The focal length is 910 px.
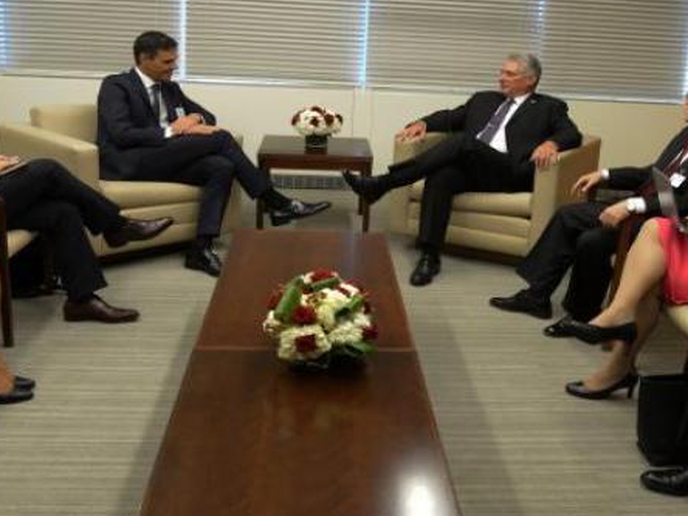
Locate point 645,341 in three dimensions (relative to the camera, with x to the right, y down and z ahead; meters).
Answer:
(1.21, 0.34, 3.61)

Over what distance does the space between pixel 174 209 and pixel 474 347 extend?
1840 millimetres

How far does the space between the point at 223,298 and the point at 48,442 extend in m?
0.70

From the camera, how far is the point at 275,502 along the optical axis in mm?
1862

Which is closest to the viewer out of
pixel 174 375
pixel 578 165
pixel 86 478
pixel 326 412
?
pixel 326 412

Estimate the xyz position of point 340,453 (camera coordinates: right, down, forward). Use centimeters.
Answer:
(-1, 44, 207)

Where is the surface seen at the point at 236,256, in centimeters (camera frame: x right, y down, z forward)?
(-42, -1, 359)

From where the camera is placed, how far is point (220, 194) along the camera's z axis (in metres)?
4.79

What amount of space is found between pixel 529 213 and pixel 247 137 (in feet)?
7.68

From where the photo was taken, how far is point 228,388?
2.40 meters

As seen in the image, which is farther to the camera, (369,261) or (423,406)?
(369,261)

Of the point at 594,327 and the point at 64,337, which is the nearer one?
the point at 594,327

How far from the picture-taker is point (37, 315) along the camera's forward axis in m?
4.02

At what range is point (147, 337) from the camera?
380cm

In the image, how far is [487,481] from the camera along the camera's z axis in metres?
2.74

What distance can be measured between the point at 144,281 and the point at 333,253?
1269mm

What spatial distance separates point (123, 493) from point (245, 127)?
3.95m

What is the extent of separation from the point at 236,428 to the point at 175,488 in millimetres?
293

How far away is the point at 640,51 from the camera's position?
6287 mm

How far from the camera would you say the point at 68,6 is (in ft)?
19.8

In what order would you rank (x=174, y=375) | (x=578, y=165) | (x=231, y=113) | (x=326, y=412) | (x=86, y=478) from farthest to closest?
1. (x=231, y=113)
2. (x=578, y=165)
3. (x=174, y=375)
4. (x=86, y=478)
5. (x=326, y=412)

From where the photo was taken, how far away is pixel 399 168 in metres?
4.96

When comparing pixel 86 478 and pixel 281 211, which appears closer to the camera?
pixel 86 478
